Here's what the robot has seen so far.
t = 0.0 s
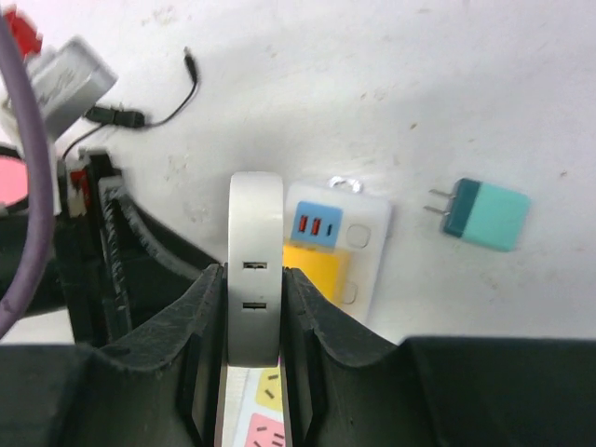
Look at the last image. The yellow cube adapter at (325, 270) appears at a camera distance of 243 millimeters.
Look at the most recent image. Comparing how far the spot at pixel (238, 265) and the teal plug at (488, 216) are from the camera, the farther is the teal plug at (488, 216).
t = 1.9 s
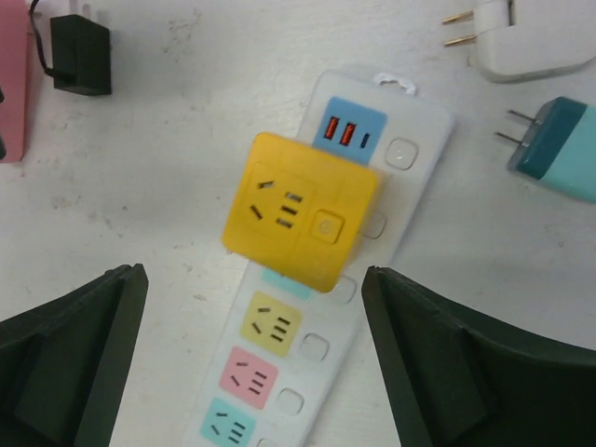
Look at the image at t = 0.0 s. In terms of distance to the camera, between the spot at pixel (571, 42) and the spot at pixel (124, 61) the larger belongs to the spot at pixel (124, 61).
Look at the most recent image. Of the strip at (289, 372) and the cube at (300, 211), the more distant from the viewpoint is the strip.
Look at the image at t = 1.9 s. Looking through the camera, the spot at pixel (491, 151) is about 243 millimeters away.
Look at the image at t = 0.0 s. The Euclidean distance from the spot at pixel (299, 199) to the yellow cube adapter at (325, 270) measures 80 millimeters.
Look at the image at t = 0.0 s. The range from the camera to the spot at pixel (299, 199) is 307 millimeters.
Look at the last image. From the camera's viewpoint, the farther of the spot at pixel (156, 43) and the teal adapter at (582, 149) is the spot at pixel (156, 43).
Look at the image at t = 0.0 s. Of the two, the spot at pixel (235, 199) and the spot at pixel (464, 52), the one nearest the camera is the spot at pixel (235, 199).
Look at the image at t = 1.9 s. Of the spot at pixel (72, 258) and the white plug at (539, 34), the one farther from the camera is the spot at pixel (72, 258).
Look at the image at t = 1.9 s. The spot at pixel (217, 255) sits 292 millimeters from the camera.
